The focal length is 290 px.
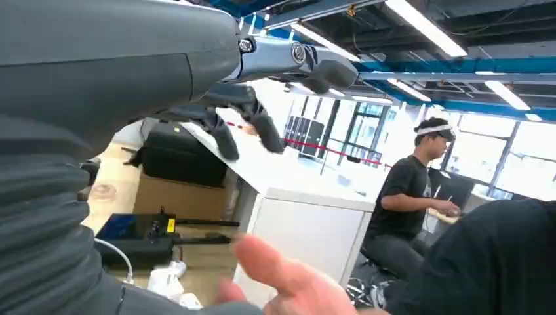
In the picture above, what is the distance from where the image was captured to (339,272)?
431 mm

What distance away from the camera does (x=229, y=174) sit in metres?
0.769

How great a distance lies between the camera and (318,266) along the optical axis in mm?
414
